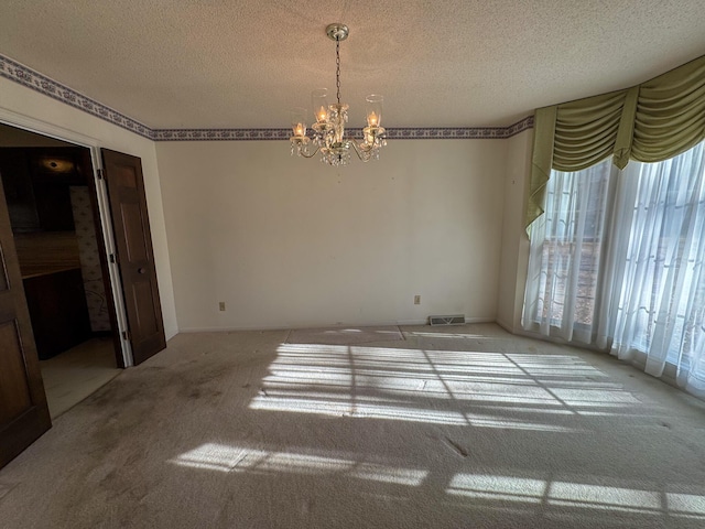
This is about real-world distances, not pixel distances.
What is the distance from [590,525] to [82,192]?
17.0 ft

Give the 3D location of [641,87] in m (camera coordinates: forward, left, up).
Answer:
(2.41, -2.44, 1.49)

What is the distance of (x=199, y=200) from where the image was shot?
3.51 meters

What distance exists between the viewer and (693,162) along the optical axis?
220 cm

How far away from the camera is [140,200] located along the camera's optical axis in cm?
300

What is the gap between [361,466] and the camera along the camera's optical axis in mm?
1705

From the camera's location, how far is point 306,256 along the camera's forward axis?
371 cm

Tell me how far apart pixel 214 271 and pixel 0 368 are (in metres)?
2.03

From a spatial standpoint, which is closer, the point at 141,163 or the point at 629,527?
the point at 629,527

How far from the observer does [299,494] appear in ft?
5.03

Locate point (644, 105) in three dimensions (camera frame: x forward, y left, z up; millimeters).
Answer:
(2404, -2457, 1337)

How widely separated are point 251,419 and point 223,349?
137 cm

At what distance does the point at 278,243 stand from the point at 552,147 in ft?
10.7

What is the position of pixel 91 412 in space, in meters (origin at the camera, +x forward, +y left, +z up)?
(2.21, 2.01, -1.14)

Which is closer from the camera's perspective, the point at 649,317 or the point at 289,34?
the point at 289,34

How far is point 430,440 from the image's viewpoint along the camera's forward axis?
6.23 feet

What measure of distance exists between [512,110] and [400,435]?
327 centimetres

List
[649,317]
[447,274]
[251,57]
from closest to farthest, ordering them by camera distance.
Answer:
[251,57]
[649,317]
[447,274]

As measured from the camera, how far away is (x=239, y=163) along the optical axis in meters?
3.47

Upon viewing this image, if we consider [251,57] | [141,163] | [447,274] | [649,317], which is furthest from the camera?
[447,274]

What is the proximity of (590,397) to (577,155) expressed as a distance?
223 centimetres

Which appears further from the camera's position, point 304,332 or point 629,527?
point 304,332

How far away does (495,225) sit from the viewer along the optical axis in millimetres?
3748
